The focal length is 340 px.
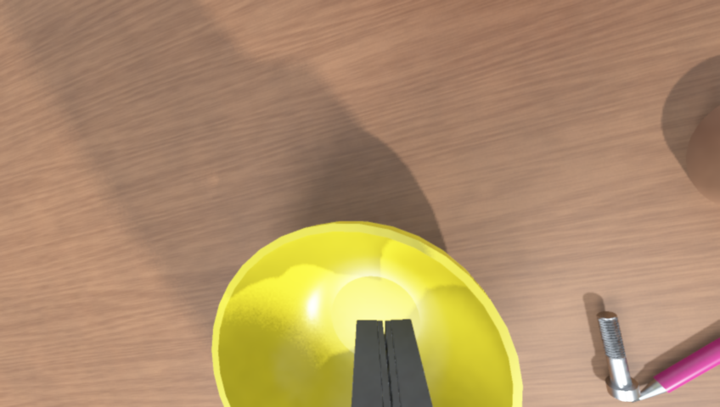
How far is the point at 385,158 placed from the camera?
17.3 centimetres

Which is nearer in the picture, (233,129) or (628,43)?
(628,43)

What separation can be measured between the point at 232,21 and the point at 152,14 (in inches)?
1.98

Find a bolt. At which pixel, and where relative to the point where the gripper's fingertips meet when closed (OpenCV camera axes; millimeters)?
(616, 359), offset (105, 13, 5)

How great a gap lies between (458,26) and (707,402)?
0.676ft

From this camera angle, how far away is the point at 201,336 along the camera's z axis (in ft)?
0.704

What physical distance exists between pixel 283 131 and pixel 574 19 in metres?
0.144

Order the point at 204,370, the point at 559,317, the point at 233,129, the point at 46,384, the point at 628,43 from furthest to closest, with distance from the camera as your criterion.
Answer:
1. the point at 46,384
2. the point at 204,370
3. the point at 233,129
4. the point at 559,317
5. the point at 628,43

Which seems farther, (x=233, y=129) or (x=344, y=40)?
(x=233, y=129)

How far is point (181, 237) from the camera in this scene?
0.208 metres

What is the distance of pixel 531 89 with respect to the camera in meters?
0.154

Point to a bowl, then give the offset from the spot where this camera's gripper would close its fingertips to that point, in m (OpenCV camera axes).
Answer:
[340, 283], offset (-0.020, -0.014, 0.036)

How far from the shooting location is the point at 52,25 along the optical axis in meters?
0.207

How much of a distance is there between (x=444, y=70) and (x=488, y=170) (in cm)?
5.2

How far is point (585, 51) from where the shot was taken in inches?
5.81

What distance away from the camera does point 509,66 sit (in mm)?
155

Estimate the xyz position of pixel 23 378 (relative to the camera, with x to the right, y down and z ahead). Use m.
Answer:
(-0.254, 0.132, 0.257)

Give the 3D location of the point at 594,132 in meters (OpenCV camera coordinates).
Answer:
(0.104, -0.031, 0.151)

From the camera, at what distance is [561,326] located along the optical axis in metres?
0.165
